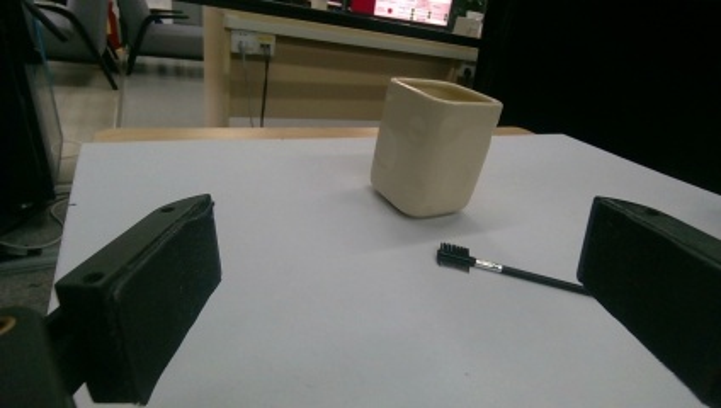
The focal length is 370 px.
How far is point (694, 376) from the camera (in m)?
0.067
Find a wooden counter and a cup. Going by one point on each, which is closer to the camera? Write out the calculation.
Wooden counter: at (340, 77), depth ≈ 175.0 cm
Cup: at (432, 145), depth ≈ 29.4 cm
Depths: 29.4 < 175.0
Closer: cup
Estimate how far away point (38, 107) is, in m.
1.173
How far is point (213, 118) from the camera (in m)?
1.841
